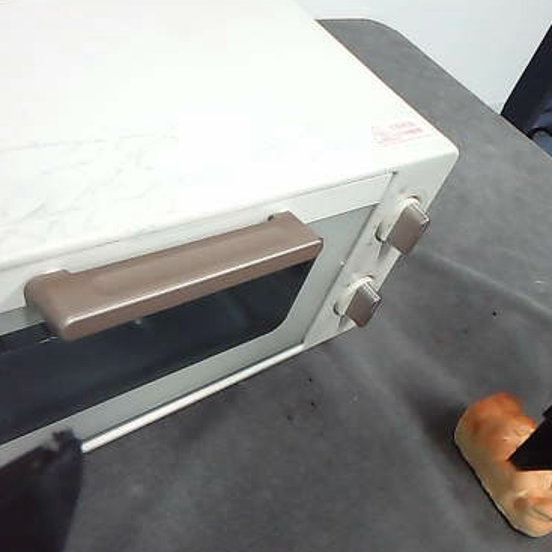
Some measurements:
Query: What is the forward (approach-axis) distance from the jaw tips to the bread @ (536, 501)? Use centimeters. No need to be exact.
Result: 29 centimeters in the pointing direction.
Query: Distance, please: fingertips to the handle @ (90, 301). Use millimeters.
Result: I estimate 164 millimeters.
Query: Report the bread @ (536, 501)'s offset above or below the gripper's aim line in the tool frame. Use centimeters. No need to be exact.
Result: It's 24 centimeters down in the gripper's frame.
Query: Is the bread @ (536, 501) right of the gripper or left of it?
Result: My answer: right.
